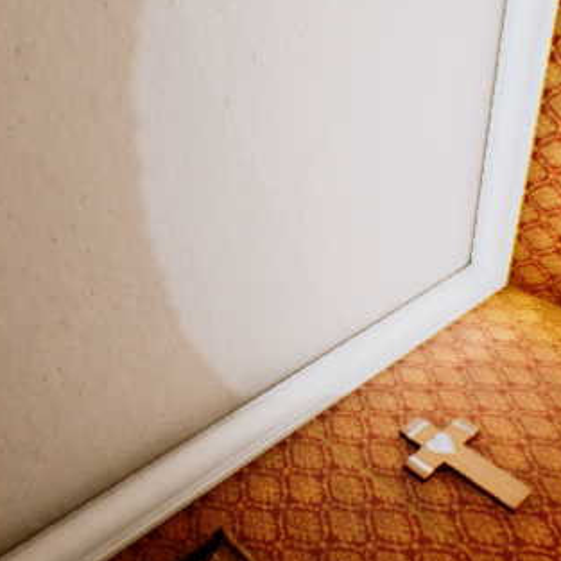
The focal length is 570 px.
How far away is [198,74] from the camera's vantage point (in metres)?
2.08

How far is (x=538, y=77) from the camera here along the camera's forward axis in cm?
316

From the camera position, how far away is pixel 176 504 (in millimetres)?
2500

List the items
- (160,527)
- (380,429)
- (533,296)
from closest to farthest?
(160,527), (380,429), (533,296)

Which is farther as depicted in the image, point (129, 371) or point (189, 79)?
point (129, 371)

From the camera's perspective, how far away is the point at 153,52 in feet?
6.38

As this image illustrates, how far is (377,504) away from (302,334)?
937mm

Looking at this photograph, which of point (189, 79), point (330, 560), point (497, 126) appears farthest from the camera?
point (497, 126)

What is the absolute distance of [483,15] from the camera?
3.01 meters

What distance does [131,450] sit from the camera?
2.52 metres

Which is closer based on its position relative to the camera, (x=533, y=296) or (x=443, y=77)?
(x=443, y=77)

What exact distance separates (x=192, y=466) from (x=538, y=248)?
248 centimetres

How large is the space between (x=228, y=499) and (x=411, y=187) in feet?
6.14

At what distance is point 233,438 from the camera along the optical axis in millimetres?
2772

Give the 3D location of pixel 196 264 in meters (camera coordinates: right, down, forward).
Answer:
(-0.34, -0.06, 2.38)

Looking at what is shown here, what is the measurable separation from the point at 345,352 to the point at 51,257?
1757 millimetres

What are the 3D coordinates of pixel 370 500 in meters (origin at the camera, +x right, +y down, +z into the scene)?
(0.40, 0.99, 2.49)

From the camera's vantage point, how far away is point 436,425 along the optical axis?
284 centimetres

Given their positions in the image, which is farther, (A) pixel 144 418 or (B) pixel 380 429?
(B) pixel 380 429

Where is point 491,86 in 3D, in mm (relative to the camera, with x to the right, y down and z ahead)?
(1207, -1088, 3298)

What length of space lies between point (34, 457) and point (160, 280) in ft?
2.75

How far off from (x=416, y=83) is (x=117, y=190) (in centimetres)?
163

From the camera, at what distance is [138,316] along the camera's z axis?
90.0 inches
